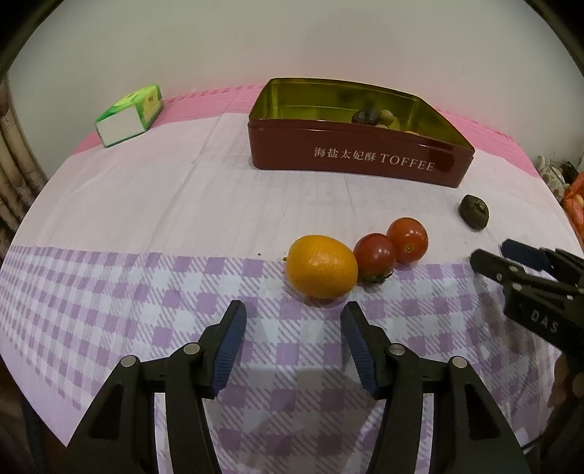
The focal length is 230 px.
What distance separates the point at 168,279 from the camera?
133 mm

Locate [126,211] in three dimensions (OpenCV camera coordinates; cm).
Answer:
(-16.1, -3.3, 17.2)

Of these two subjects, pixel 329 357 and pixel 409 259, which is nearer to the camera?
pixel 329 357

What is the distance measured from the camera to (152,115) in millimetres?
295

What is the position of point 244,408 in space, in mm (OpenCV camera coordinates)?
(-25, 83, 91)

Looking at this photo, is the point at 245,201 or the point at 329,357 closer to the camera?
the point at 329,357

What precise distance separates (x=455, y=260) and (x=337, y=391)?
0.433 ft

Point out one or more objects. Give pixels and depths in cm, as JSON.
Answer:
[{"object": "red tin", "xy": [360, 160], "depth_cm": 18.6}]

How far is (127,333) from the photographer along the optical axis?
0.109 m

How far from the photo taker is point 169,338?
11.1cm

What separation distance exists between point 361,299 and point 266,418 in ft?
0.284

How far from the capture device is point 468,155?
0.527 feet

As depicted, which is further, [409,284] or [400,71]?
[400,71]

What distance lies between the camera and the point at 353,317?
99 mm

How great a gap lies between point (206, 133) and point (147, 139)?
11.0 centimetres

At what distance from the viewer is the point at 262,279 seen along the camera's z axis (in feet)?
0.443

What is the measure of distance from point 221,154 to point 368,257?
186 millimetres

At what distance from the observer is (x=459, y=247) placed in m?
0.151
